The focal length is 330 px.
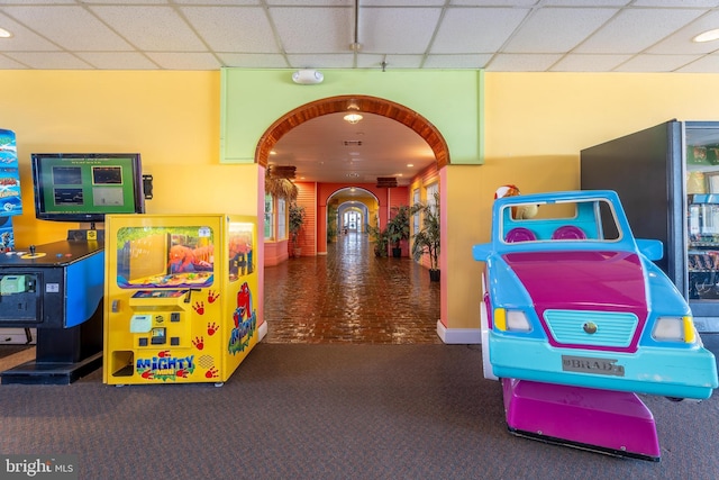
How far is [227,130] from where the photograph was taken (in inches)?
148

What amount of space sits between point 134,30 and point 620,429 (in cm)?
476

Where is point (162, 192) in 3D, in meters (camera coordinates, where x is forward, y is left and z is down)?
(3.79, 2.27, -0.54)

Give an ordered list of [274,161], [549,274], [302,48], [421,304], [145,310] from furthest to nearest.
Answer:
[274,161] > [421,304] > [302,48] > [145,310] > [549,274]

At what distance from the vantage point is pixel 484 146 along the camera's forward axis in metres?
3.84

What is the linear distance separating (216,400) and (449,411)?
176 cm

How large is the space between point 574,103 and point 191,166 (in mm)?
4513

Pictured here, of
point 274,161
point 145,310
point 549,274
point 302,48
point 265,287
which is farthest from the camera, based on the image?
point 274,161

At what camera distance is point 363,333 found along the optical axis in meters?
4.13

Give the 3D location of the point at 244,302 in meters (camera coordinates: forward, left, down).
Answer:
(3.24, 1.13, 0.62)

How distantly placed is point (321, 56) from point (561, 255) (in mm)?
2949

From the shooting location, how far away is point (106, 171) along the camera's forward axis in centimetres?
322

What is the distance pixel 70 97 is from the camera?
378 centimetres

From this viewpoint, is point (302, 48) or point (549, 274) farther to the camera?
point (302, 48)

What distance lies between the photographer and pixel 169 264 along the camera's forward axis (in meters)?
2.95

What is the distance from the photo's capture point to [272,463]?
1.84 m

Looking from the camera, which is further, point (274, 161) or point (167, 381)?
point (274, 161)

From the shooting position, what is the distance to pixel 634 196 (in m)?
3.03

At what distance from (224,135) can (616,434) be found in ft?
13.9

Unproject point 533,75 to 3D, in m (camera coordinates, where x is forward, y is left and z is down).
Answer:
(3.85, -2.03, -1.92)

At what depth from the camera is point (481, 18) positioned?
282cm

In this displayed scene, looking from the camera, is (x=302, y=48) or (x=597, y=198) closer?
(x=597, y=198)

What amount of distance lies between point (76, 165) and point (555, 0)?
4530mm
